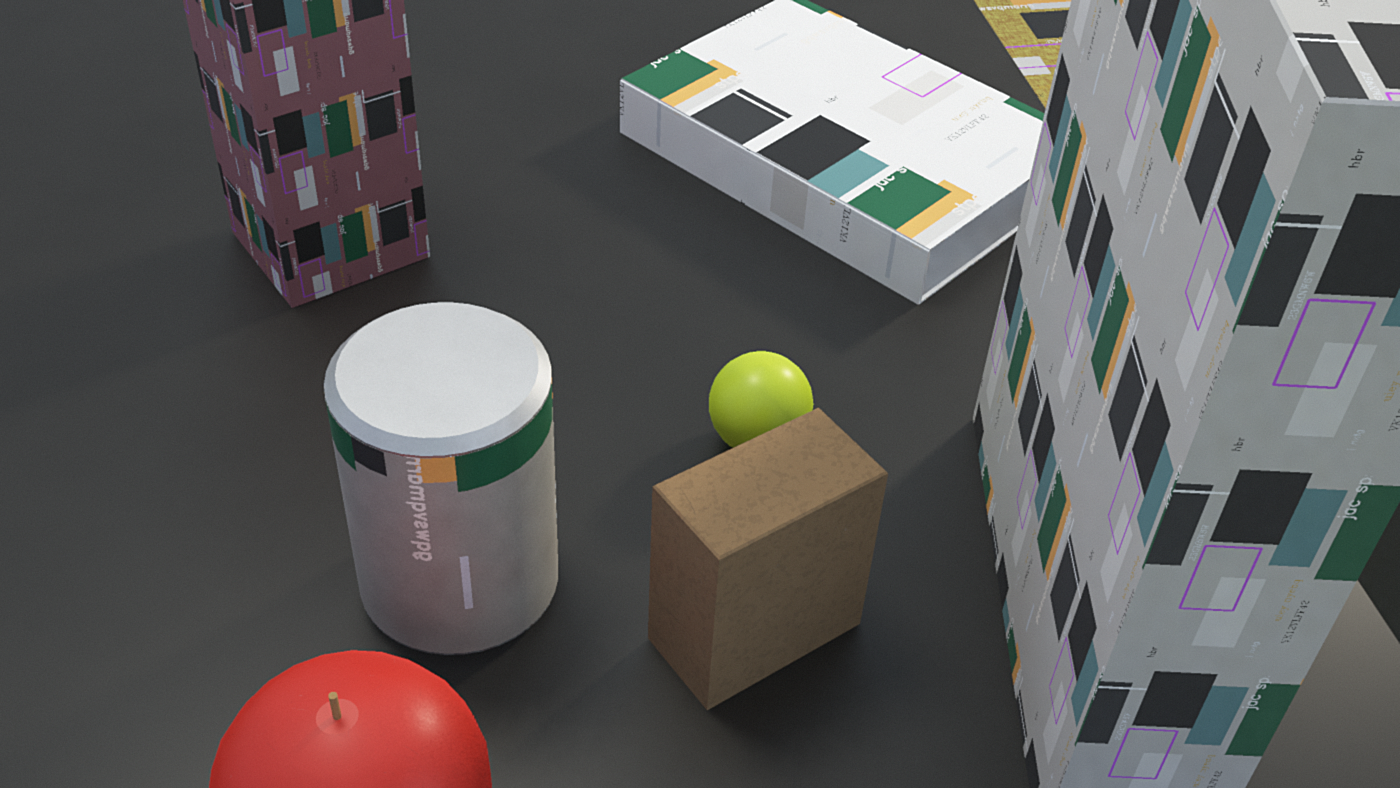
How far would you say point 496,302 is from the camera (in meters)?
0.682

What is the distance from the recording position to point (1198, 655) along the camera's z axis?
41.9 centimetres

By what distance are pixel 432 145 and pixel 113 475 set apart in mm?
259

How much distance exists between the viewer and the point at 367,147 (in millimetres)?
644

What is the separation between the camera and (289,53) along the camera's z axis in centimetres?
59.4

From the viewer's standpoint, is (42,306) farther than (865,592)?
Yes

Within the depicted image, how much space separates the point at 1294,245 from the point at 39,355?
52.6cm

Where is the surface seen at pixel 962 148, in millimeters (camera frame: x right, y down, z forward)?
(130, -121, 733)

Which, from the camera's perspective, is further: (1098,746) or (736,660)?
(736,660)

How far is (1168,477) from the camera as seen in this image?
1.238 feet

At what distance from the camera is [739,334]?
0.673 meters

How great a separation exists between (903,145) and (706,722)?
0.334 m

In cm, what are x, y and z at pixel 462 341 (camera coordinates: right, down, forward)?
(-7.9, -1.8, 49.5)

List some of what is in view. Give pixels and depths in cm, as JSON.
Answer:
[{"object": "book", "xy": [843, 140], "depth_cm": 73.4}, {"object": "box", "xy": [762, 554], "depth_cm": 48.1}]

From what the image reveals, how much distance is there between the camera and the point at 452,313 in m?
0.506

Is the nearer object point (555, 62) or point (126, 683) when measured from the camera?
point (126, 683)

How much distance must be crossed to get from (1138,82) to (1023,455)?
0.533 ft

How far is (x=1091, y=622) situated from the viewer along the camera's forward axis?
440 mm
